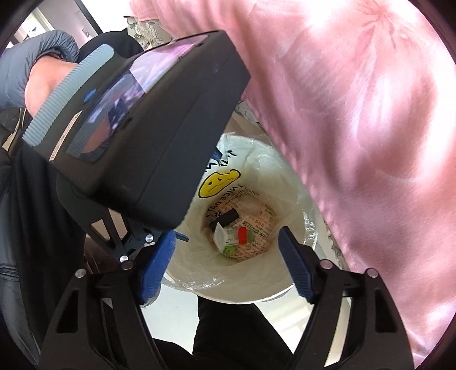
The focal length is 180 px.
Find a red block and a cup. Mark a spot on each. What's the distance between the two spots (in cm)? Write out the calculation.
Red block: pixel (243, 235), depth ≈ 48.2 cm
Cup: pixel (221, 235), depth ≈ 47.6 cm
Difference across the image ≈ 6.1 cm
Depth difference = 48.2 - 47.6 = 0.6 cm
Distance = √(difference across the image² + depth difference²) = √(6.1² + 0.6²) = 6.1 cm
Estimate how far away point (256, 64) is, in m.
0.098
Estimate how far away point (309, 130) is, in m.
0.094
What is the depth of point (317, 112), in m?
0.079
